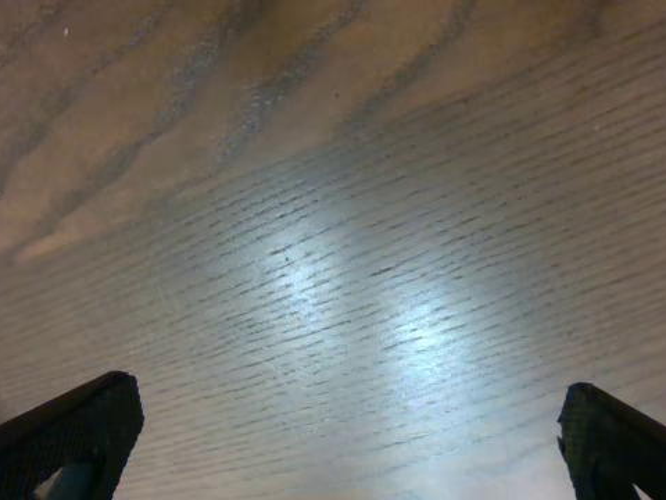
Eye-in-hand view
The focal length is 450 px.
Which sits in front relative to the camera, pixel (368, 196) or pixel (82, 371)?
Out of pixel (368, 196) and pixel (82, 371), closest to the camera is pixel (368, 196).

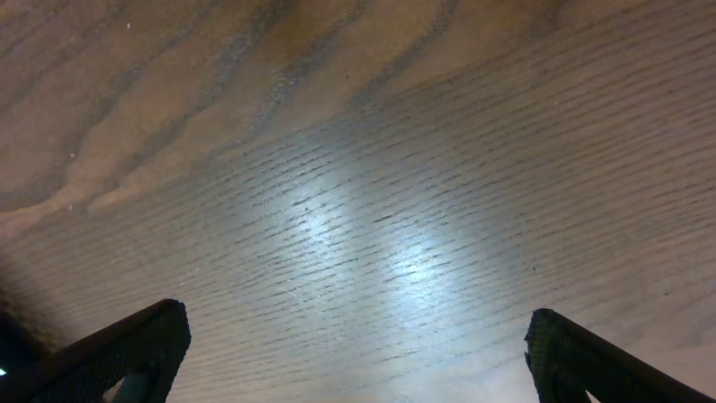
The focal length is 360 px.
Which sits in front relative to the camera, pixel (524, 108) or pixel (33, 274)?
Out of pixel (524, 108) and pixel (33, 274), closest to the camera is pixel (524, 108).

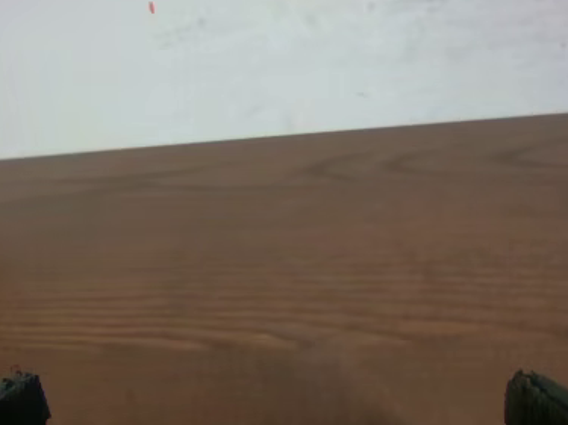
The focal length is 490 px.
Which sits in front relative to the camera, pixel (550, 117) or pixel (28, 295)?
Out of pixel (550, 117) and pixel (28, 295), closest to the camera is pixel (28, 295).

